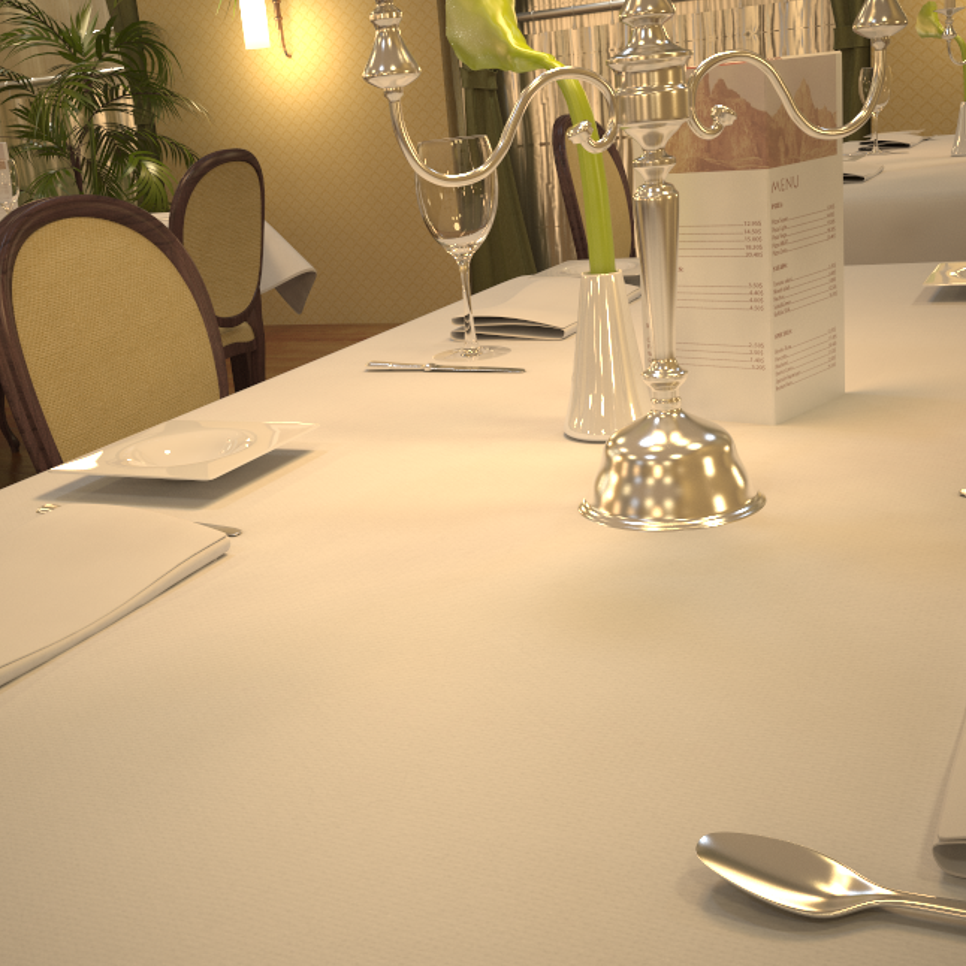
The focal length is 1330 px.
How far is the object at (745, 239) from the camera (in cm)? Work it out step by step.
Edge pixels: (755, 66), (764, 425)
Real span ≈ 28.1 cm
Span in the image = √((764 - 755)² + (425 - 66)²) = 359 px
Depth = focal length × real span / span in the image = 1330 × 28.1 / 359 = 104.1 cm
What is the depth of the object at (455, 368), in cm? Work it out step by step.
Edge pixels: (367, 366), (524, 369)
Real span ≈ 16.2 cm
Span in the image = √((524 - 367)² + (369 - 366)²) = 157 px
Depth = focal length × real span / span in the image = 1330 × 16.2 / 157 = 137.2 cm
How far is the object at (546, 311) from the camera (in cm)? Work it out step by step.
Edge pixels: (452, 337), (640, 291)
Real span ≈ 23.5 cm
Span in the image = √((640 - 452)² + (337 - 291)²) = 194 px
Depth = focal length × real span / span in the image = 1330 × 23.5 / 194 = 161.1 cm
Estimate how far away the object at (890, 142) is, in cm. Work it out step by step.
Edge pixels: (858, 143), (923, 139)
Real span ≈ 19.0 cm
Span in the image = √((923 - 858)² + (143 - 139)²) = 65 px
Depth = focal length × real span / span in the image = 1330 × 19.0 / 65 = 388.8 cm
